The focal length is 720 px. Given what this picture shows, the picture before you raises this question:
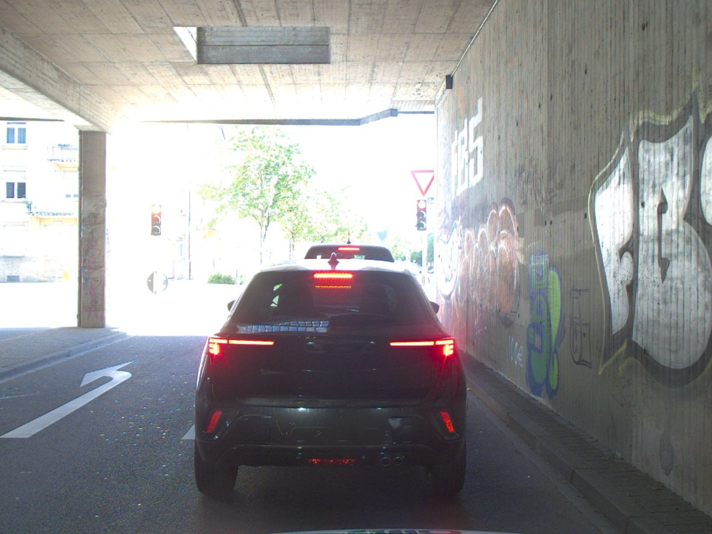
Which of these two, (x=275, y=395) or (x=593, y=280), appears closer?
(x=275, y=395)

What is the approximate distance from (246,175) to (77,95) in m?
39.8

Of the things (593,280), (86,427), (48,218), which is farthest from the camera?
(48,218)

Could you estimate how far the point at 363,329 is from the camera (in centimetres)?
433

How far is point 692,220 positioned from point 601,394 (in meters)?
2.01

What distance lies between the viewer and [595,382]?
6.08 m

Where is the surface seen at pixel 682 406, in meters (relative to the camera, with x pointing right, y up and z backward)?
(2.11, -0.86, -4.62)

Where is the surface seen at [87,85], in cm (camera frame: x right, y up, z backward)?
(-518, 334, -1392)

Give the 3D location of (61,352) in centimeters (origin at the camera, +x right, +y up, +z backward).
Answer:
(-462, -127, -1137)

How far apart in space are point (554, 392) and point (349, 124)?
37.7ft

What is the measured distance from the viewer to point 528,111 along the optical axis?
326 inches

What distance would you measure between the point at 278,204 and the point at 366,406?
2082 inches

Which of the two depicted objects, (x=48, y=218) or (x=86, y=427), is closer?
(x=86, y=427)

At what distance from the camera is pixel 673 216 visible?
474 cm

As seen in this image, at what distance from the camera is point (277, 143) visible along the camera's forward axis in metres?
54.6

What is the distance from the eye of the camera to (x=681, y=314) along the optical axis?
4644 millimetres

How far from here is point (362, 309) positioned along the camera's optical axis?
14.4 feet

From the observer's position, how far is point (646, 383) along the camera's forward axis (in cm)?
515

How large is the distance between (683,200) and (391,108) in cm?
1232

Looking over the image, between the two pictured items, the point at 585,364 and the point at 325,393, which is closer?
the point at 325,393

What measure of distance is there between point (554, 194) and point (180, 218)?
5418 centimetres

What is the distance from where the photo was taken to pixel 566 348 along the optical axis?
272 inches

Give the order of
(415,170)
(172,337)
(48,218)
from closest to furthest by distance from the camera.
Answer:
(172,337)
(415,170)
(48,218)
